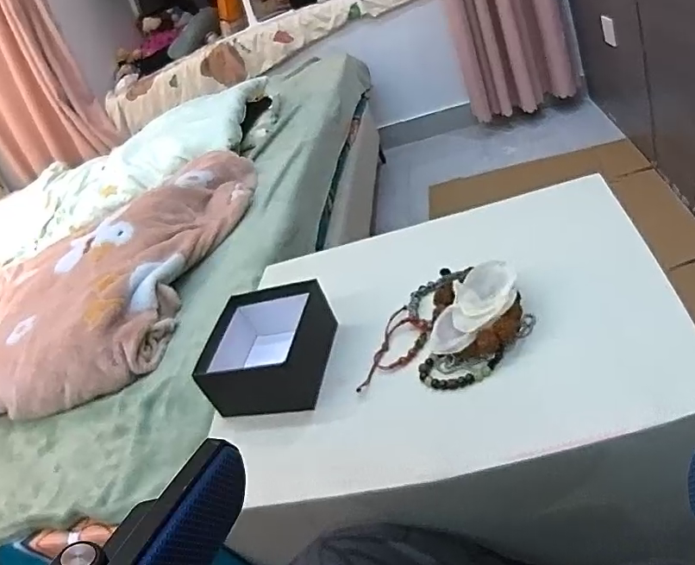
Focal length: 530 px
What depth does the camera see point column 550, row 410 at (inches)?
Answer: 14.0 inches
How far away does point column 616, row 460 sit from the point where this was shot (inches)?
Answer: 12.6 inches
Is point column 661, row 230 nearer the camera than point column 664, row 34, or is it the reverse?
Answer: point column 664, row 34
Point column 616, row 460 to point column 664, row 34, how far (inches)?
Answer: 41.6 inches
